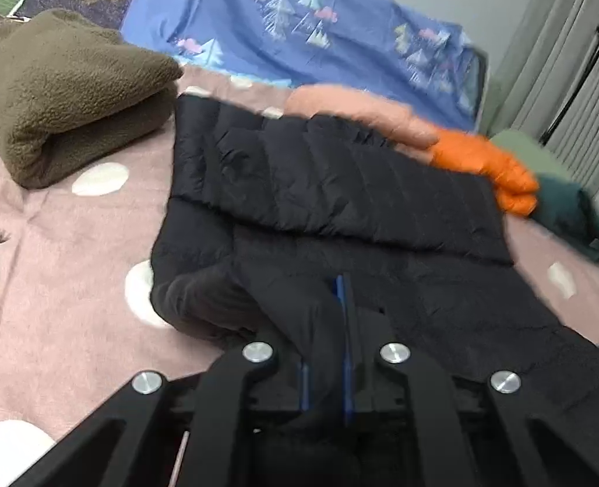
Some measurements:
Estimate depth: the surface at x=506, y=49.
A. 58.5 inches B. 84.1 inches
A

Looking at this photo, what's the depth of the surface at x=56, y=163?
A. 12.6 inches B. 7.7 inches
A

Is the surface at x=406, y=129 less than 30 inches from the camera?
A. Yes B. No
A

quick q: the surface at x=254, y=74 farther from cam than the surface at x=24, y=139?
A. No B. Yes
B

distance camera the surface at x=319, y=25
A. 43.8 inches B. 94.5 inches C. 204.2 inches D. 441.2 inches
A

